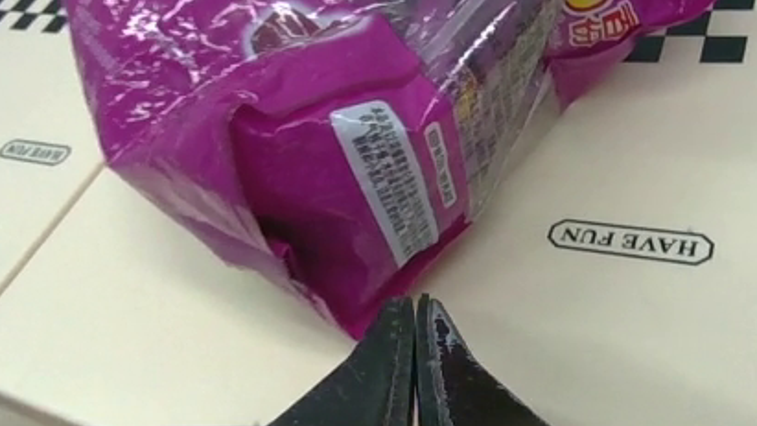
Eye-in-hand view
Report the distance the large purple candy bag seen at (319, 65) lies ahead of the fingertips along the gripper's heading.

1.4in.

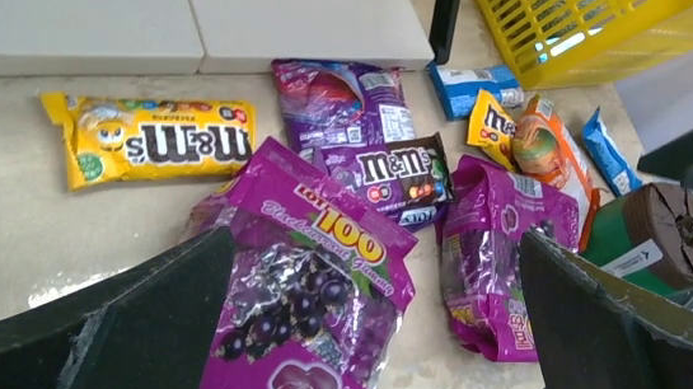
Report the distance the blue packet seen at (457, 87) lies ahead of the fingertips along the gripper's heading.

12.3in.

